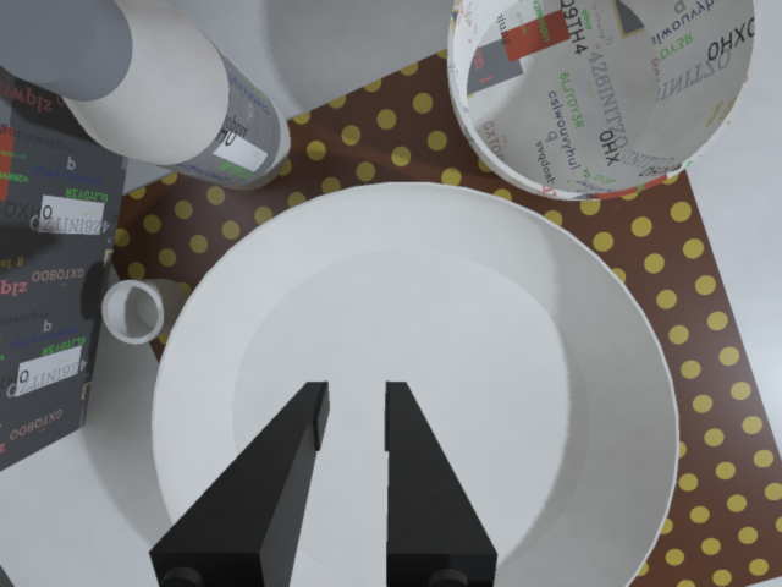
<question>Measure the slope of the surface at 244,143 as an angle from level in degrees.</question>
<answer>90°</answer>
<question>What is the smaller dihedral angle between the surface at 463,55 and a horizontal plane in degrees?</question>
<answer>71°</answer>
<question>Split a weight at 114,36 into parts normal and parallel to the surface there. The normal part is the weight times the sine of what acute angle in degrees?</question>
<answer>0°</answer>
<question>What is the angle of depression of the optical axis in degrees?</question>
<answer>82°</answer>
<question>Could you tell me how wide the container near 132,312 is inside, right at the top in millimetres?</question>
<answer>27 mm</answer>
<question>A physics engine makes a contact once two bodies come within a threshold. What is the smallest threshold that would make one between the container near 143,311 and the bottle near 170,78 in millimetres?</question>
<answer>59 mm</answer>
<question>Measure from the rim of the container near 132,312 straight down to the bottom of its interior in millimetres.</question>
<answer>20 mm</answer>
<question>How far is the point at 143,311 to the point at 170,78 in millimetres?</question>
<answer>144 mm</answer>
